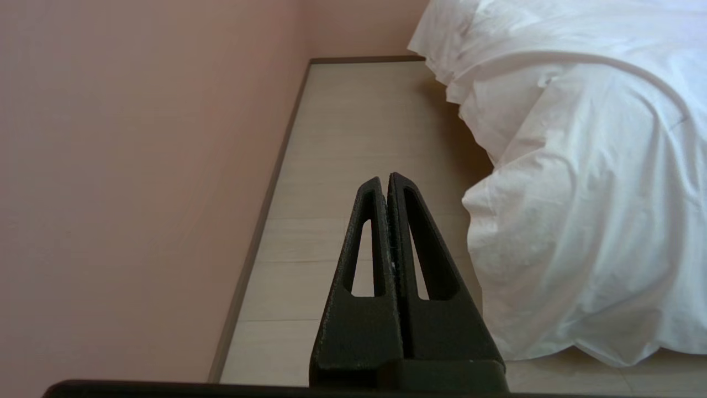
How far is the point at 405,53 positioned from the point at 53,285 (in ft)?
8.83

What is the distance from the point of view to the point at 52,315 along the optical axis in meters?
0.38

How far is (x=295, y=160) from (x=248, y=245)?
0.59 metres

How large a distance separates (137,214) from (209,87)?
390mm

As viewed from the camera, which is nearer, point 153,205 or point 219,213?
point 153,205

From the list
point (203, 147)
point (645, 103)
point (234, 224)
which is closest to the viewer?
point (645, 103)

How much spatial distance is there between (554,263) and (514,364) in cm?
33.0

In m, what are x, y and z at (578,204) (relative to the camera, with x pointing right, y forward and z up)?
(0.337, 0.544, -0.002)

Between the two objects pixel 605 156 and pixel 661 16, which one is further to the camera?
pixel 661 16

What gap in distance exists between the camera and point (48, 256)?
1.223 ft

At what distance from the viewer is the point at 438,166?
4.894ft

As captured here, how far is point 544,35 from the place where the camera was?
75.8 cm

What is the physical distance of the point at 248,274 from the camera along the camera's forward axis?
1.01 meters

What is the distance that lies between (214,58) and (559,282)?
0.84 m

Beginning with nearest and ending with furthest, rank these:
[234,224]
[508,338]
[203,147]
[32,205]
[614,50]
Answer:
[32,205] → [614,50] → [508,338] → [203,147] → [234,224]

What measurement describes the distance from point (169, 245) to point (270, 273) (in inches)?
17.37

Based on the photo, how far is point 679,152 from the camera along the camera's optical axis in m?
0.50

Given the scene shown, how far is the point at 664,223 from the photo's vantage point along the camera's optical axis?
1.703 ft

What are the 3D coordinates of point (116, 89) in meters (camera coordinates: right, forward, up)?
(-0.325, 0.487, 0.154)

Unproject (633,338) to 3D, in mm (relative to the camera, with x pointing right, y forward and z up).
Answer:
(471, 607, -228)

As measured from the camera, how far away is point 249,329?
2.911 ft

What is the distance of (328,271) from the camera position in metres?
1.03

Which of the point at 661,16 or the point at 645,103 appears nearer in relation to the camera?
the point at 645,103
